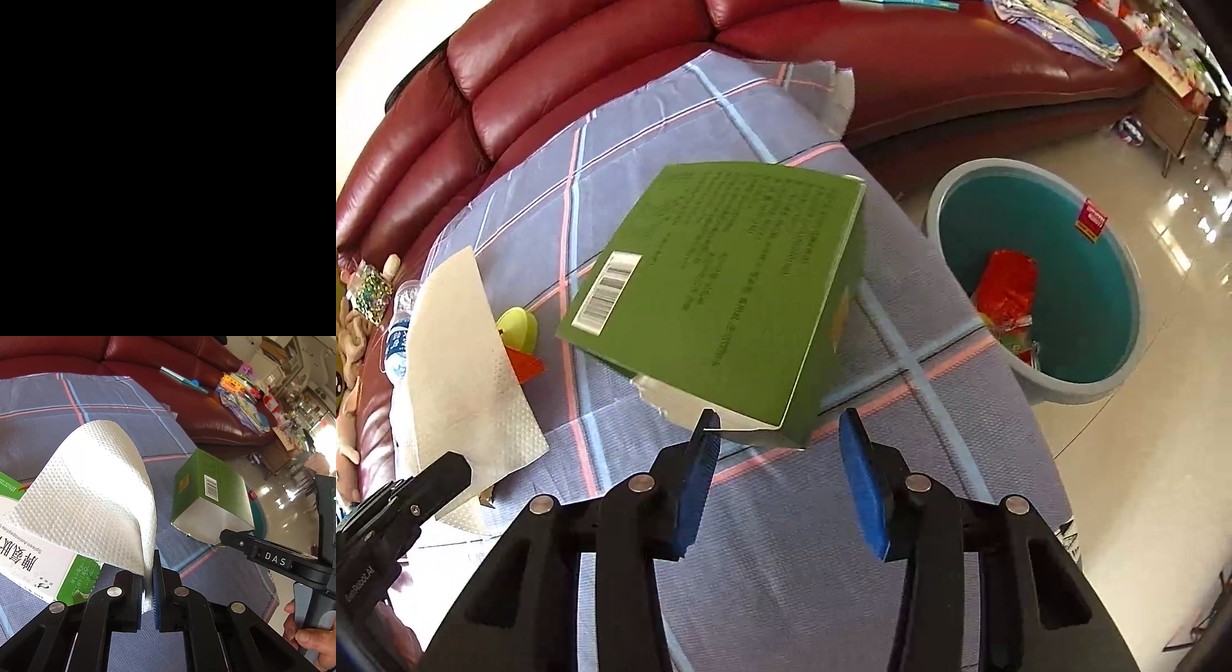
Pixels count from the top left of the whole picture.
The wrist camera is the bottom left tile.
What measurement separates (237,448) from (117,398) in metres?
1.12

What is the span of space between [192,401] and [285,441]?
1.39 m

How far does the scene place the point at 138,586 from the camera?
0.08 meters

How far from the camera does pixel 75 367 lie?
0.51 metres

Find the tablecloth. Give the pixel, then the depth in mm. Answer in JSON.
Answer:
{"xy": [31, 415], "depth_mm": 205}

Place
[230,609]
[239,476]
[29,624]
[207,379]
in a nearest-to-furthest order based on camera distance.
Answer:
[29,624], [230,609], [239,476], [207,379]

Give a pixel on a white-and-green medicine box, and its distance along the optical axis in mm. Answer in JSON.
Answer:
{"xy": [10, 537], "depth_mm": 100}

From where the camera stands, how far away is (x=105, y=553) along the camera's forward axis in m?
0.09

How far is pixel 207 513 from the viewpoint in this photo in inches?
8.09

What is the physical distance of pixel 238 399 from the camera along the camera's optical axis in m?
1.06

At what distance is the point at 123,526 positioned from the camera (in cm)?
10.4

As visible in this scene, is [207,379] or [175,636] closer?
[175,636]

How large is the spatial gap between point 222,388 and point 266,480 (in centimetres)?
123.7

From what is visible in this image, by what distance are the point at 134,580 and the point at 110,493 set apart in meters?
0.05

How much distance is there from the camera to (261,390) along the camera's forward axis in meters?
1.47

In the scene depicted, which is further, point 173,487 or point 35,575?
point 173,487

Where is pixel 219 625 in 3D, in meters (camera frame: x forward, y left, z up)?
(0.063, -0.023, -0.050)

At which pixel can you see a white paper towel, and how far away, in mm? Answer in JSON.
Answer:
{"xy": [97, 501], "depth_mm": 101}

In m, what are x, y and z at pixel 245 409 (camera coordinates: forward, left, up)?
(1.081, -0.552, 0.653)

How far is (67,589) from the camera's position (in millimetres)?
109
